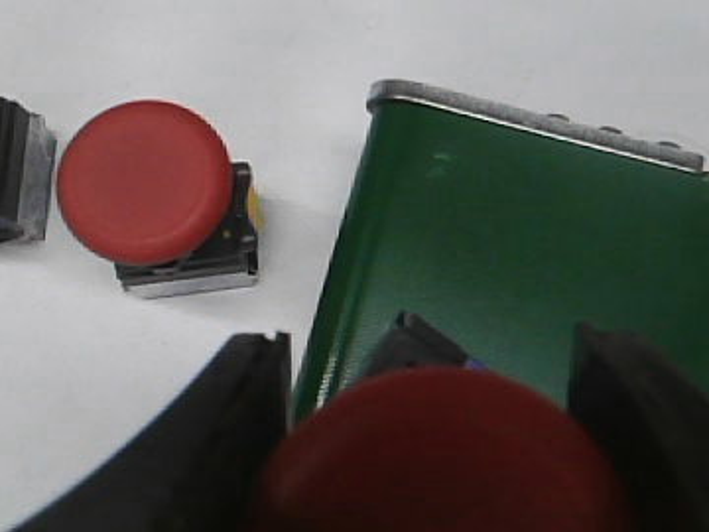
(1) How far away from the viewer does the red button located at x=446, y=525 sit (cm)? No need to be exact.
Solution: The camera sees the red button located at x=446, y=525 at a depth of 9 cm.
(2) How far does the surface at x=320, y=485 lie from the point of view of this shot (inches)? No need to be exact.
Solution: Measured from the camera, the surface at x=320, y=485 is 4 in away.
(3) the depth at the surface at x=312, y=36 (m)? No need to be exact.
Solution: The depth of the surface at x=312, y=36 is 0.31 m.
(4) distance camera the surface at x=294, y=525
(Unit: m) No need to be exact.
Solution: The depth of the surface at x=294, y=525 is 0.10 m.
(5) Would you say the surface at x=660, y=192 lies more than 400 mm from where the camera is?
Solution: no
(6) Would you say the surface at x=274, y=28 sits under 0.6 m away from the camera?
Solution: yes
